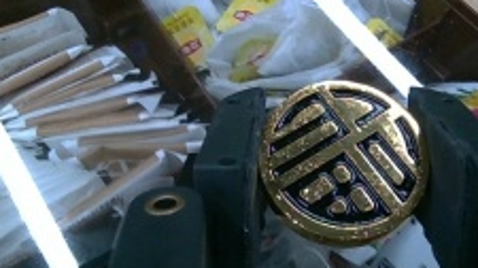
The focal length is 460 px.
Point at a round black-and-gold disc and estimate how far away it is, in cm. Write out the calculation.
Location: (343, 158)
Opposite edges: (284, 102), (402, 221)
Apparent size = √((402 - 284)² + (221 - 102)²) = 168 px
Actual size ≈ 3.3 cm
Depth = focal length · actual size / apparent size = 460 · 3.3 / 168 = 9.0 cm
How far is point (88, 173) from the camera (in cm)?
17.5
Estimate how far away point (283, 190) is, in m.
0.088
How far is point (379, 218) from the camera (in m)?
0.085
